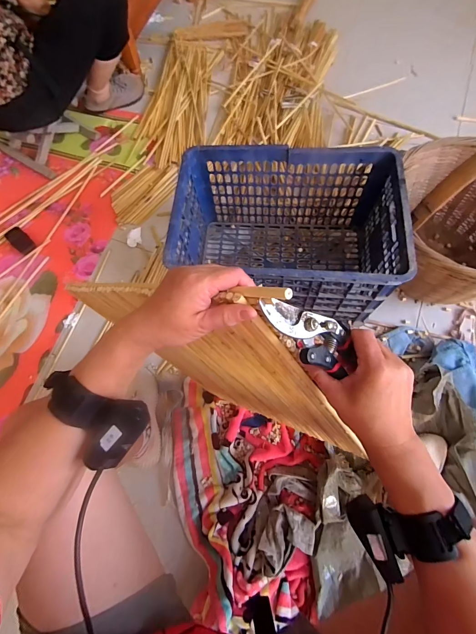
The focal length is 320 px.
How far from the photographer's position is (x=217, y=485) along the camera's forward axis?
748mm

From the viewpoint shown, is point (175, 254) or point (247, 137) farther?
point (247, 137)

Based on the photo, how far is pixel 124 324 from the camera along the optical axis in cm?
30.8

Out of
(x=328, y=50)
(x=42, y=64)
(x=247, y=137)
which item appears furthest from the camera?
(x=328, y=50)

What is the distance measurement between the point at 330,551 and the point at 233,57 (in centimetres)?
173.4

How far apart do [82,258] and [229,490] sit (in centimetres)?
79.2

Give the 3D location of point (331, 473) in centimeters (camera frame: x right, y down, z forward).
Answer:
(19.3, 32.1, 65.2)

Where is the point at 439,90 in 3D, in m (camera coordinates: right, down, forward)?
(0.798, -0.899, 1.258)

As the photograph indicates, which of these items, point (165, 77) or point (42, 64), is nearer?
point (42, 64)

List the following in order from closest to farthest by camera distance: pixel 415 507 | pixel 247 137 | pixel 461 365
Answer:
pixel 415 507 → pixel 461 365 → pixel 247 137

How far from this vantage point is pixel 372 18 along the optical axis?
5.011ft

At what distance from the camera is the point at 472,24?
140.2 cm

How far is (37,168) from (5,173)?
11.4cm

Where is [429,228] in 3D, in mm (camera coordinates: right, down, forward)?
(604, -278, 1001)

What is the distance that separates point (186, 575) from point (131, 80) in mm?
1585

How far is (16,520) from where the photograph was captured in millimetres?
280

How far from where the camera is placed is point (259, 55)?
4.458ft

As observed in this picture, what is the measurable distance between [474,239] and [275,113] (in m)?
0.814

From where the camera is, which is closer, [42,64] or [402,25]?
[42,64]

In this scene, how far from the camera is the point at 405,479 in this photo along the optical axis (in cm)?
29.1

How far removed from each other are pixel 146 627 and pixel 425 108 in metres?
1.702

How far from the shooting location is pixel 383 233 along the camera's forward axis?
0.744m

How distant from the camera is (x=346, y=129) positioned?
1151 millimetres
